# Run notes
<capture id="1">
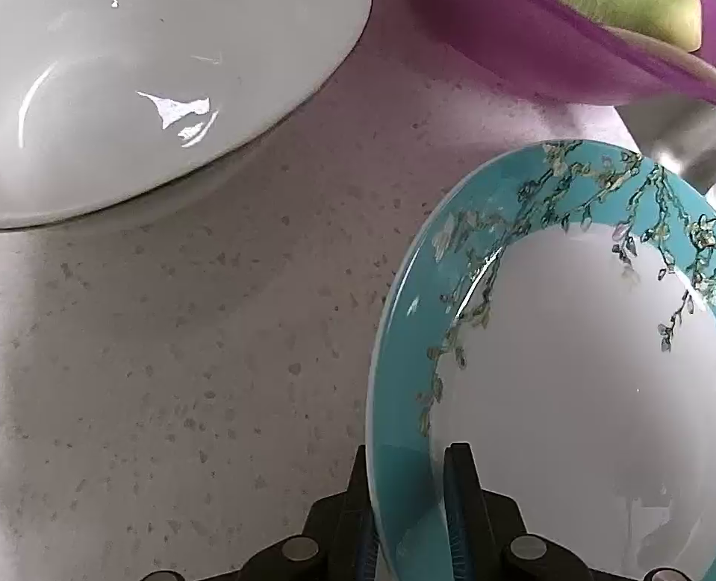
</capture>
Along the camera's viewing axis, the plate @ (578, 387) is 5 inches out.
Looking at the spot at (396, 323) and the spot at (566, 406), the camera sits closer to the spot at (396, 323).
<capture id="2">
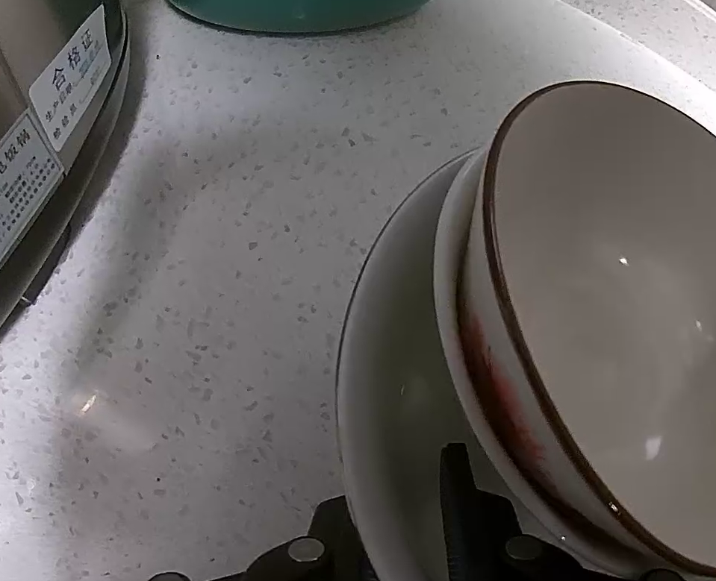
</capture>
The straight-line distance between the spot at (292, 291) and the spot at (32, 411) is 4 inches.
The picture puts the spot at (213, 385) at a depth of 5 inches.
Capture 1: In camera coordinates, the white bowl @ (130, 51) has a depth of 6 inches.
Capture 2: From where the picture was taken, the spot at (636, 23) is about 9 inches away.
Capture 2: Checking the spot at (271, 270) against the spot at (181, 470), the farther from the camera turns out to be the spot at (271, 270).
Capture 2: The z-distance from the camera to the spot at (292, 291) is 6 inches.
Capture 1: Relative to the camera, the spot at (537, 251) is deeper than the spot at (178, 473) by 1 inch.
